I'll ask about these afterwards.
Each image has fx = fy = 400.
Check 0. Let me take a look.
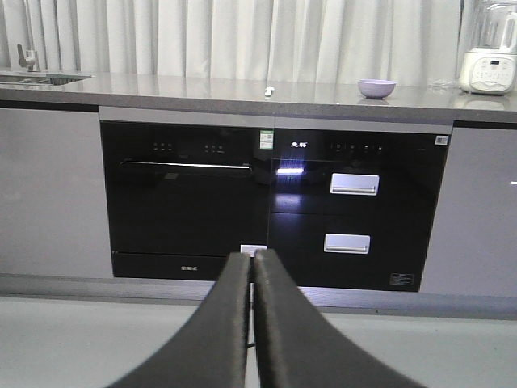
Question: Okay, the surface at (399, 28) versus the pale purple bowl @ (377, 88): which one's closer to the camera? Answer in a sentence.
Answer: The nearer to the camera, of the surface at (399, 28) and the pale purple bowl @ (377, 88), is the pale purple bowl @ (377, 88).

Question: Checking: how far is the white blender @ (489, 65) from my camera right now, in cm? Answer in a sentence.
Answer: The distance between the camera and the white blender @ (489, 65) comes out to 160 cm.

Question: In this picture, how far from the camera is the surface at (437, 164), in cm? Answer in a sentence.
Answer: From the viewpoint of this photo, the surface at (437, 164) is 137 cm away.

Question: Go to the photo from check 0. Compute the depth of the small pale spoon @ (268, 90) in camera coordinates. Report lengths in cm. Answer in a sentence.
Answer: Seen from the camera, the small pale spoon @ (268, 90) lies at a depth of 147 cm.

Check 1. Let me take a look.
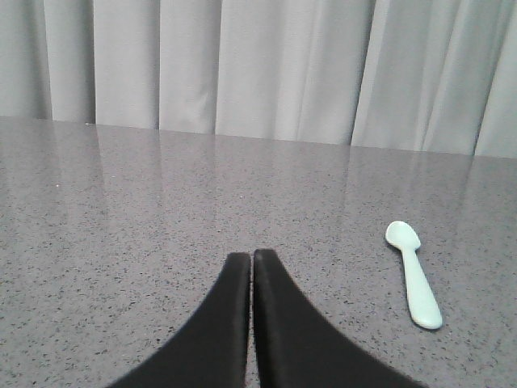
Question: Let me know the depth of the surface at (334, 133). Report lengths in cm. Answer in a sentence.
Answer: The surface at (334, 133) sits 79 cm from the camera.

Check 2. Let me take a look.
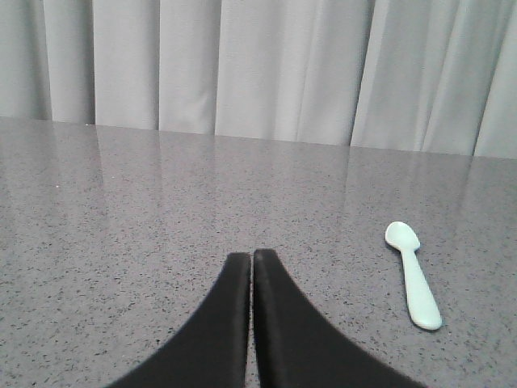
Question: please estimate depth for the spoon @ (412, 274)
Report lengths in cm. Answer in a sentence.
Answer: The range from the camera to the spoon @ (412, 274) is 35 cm.

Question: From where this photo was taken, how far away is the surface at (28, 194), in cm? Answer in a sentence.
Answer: From the viewpoint of this photo, the surface at (28, 194) is 49 cm away.

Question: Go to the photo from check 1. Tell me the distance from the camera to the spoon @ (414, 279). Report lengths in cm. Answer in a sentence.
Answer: From the lens, the spoon @ (414, 279) is about 34 cm away.

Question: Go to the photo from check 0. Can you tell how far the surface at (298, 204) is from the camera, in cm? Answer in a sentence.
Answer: The surface at (298, 204) is at a depth of 144 cm.

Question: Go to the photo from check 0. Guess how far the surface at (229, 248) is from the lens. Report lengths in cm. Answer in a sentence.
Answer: The estimated depth of the surface at (229, 248) from the camera is 150 cm.

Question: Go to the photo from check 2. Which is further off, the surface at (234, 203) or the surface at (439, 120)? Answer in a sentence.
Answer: In terms of distance to the camera, between the surface at (234, 203) and the surface at (439, 120) the larger belongs to the surface at (439, 120).

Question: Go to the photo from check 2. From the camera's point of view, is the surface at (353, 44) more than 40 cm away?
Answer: Yes

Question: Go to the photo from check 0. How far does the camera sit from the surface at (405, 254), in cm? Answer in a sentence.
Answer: The surface at (405, 254) lies at roughly 150 cm from the camera.

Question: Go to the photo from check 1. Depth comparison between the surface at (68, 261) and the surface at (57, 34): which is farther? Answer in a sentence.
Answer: Given the surface at (68, 261) and the surface at (57, 34), the farther one from the lens is the surface at (57, 34).

